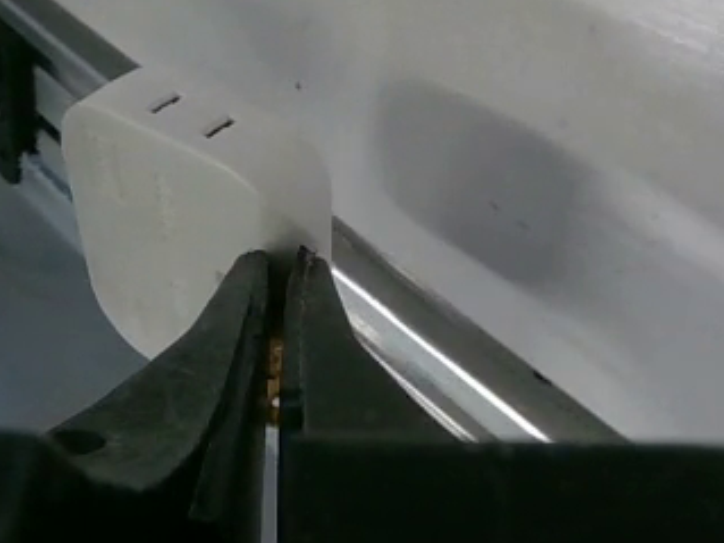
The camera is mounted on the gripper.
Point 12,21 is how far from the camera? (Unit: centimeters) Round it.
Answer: approximately 34 centimeters
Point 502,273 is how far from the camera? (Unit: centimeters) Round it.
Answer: approximately 21 centimeters
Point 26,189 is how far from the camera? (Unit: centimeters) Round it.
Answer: approximately 39 centimeters
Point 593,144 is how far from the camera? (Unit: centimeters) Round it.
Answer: approximately 18 centimeters
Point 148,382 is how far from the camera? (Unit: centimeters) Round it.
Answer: approximately 9 centimeters
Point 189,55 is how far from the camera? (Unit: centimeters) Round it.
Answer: approximately 27 centimeters
